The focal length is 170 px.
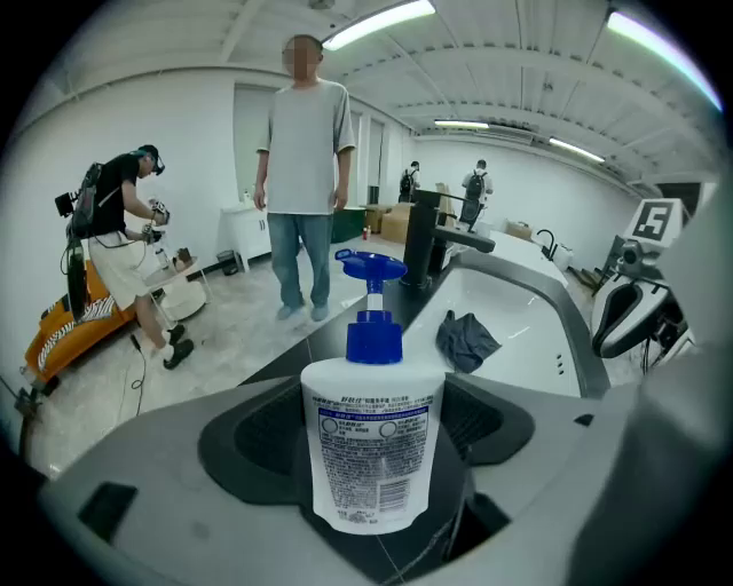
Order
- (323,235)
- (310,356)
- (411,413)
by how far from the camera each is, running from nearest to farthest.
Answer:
(411,413)
(310,356)
(323,235)

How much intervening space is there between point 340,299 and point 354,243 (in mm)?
1583

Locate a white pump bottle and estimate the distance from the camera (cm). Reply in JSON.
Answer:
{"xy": [371, 441], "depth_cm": 5.8}

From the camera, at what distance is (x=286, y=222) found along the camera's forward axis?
3.047 ft

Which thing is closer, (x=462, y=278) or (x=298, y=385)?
(x=298, y=385)

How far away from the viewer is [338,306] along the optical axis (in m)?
1.49

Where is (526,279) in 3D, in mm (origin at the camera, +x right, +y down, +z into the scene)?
(474, -36, 417)

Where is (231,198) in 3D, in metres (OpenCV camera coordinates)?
(-1.787, -1.215, 1.732)

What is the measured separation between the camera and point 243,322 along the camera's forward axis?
121.7 cm

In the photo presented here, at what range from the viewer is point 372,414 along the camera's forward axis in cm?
5.9

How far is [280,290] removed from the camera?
1616 mm

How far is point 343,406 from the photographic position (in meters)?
0.06

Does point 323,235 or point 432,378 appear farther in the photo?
point 323,235

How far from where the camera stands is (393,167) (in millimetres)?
3760

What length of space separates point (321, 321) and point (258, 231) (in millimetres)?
1504

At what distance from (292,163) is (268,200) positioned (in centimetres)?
26.7

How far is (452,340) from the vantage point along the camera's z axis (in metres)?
0.38

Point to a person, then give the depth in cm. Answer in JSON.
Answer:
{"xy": [304, 148], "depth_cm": 69.1}

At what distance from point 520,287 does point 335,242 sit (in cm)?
274.8
